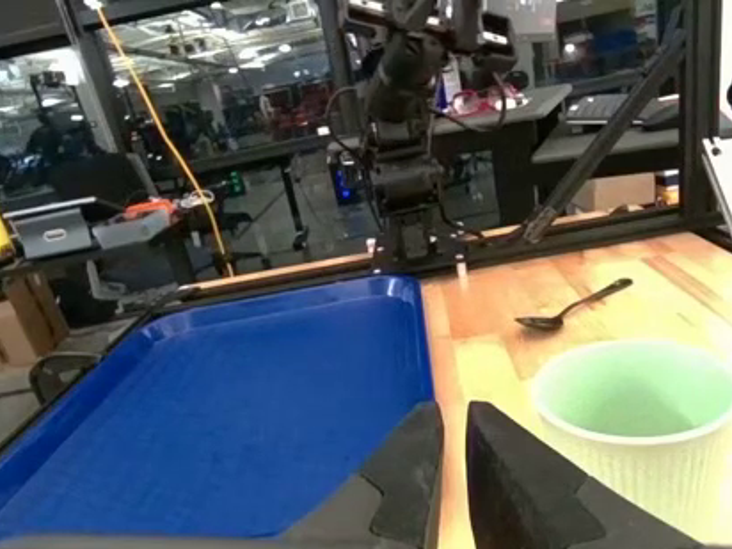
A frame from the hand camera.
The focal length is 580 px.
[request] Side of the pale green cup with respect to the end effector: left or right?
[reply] From what I can see, right.
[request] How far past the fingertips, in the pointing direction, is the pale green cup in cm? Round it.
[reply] 16 cm more.
